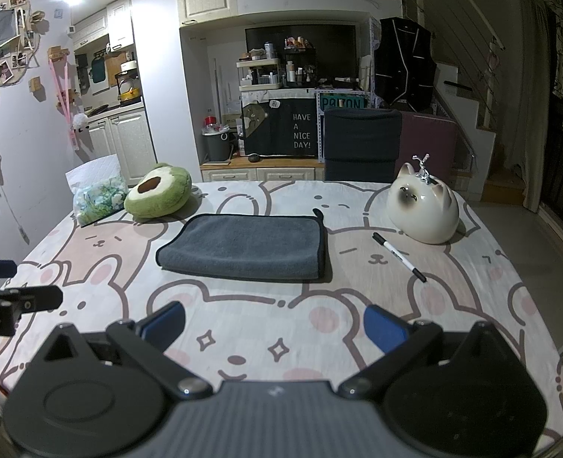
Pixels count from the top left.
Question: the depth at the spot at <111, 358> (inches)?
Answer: 2.9 in.

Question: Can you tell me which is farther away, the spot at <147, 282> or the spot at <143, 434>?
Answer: The spot at <147, 282>.

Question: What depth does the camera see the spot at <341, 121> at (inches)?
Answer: 47.1 in.

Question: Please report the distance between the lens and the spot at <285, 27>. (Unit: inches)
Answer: 76.0 in.

